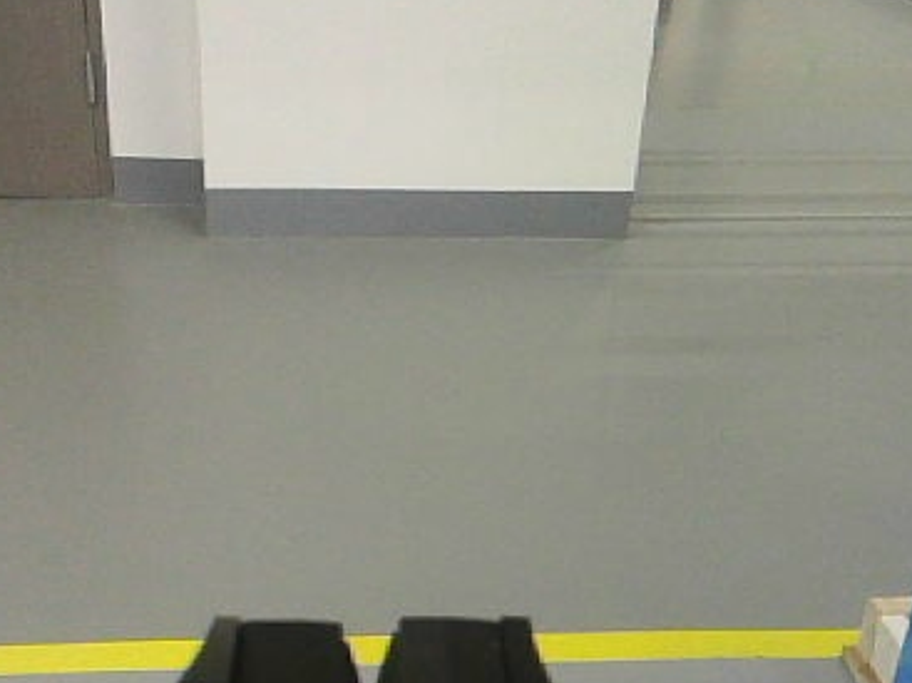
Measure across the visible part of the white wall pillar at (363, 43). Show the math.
Real span ≈ 96.1 cm
Edges: (200, 43), (652, 43)
Span in the image = 652 - 200 = 452 px
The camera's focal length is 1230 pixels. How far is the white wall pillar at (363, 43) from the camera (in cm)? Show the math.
Depth = focal length * real span / span in the image = 1230 * 96.1 / 452 = 261.5 cm
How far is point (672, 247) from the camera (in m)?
2.746
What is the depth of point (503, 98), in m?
2.670
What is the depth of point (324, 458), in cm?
192.2
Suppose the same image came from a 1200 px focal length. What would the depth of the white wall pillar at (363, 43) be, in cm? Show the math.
Depth = focal length * real span / span in the image = 1200 * 96.1 / 452 = 255.1 cm
